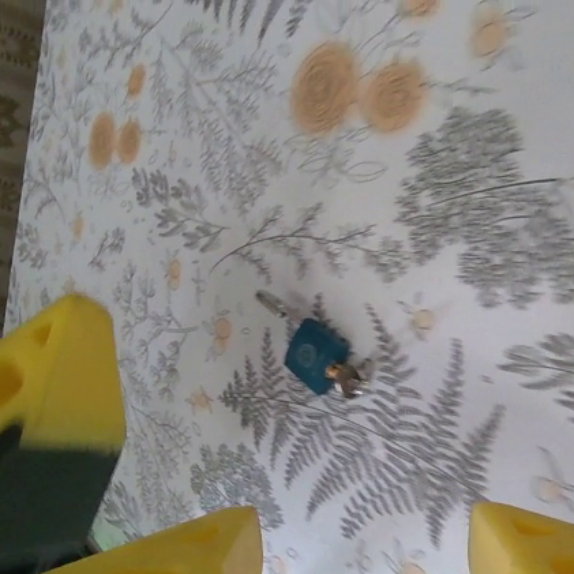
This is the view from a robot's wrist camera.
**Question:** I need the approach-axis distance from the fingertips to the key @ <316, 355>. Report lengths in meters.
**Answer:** approximately 0.130 meters

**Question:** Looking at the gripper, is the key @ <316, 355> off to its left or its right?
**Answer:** left

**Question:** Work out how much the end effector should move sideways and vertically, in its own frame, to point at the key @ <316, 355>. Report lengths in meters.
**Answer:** left: 0.018 meters / down: 0.034 meters

